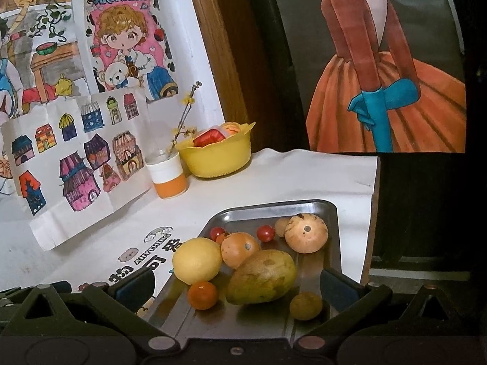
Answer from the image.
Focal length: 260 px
Between the rectangular stainless-steel tray at x=331, y=245 and the image centre, which has the smaller pixel x-coordinate, the centre or the object?
The centre
If the rectangular stainless-steel tray at x=331, y=245 is the target, which direction of camera turn would worsen the aim, right or left?
Left
